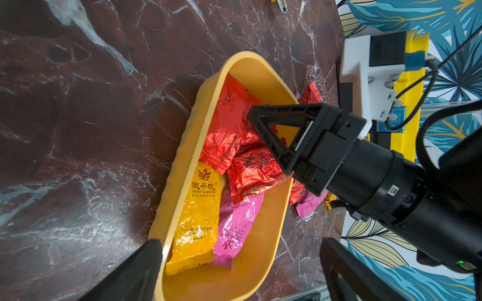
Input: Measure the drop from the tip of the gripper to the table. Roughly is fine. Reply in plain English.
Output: The drop is 12 cm.
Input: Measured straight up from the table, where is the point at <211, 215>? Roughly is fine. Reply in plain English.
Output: Its height is 4 cm.
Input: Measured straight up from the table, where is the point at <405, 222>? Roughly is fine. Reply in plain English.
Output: It's 19 cm up.
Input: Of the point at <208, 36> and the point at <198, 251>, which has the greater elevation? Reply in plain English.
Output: The point at <198, 251> is higher.
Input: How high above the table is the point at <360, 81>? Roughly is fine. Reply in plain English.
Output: It's 15 cm up.
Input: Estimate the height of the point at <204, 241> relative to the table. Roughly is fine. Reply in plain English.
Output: It's 4 cm up.
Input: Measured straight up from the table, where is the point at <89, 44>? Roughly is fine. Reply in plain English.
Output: It's 0 cm up.
